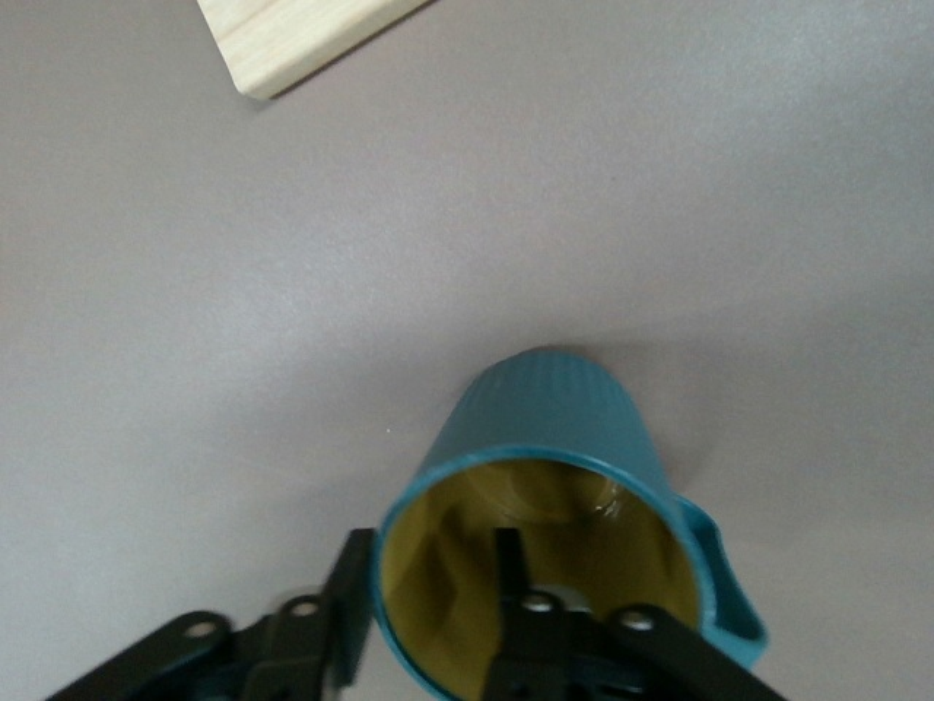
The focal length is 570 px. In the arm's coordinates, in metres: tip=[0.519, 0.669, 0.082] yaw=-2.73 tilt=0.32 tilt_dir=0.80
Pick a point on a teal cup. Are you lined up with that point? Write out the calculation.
Teal cup: at (546, 422)
Spot straight below the gripper: (433, 558)
Gap right in the picture ≈ 0.032 m
Gap up in the picture ≈ 0.046 m
Picture right, in the arm's axes = (cos(yaw), sin(yaw)) = (cos(-2.73), sin(-2.73)) = (-0.916, -0.400)
Picture up, in the arm's axes = (-sin(yaw), cos(yaw)) = (0.400, -0.916)
Move = gap right × picture right + gap up × picture up = 0.032 × (-0.916, -0.400) + 0.046 × (0.400, -0.916) = (-0.011, -0.055) m
Goal = tip + move = (0.519, 0.669) + (-0.011, -0.055) = (0.508, 0.614) m
Length of the move = √((-0.011)² + (-0.055)²) = 0.056 m
Lined up (within 0.02 m)? 0.056 ≥ 0.02, so no
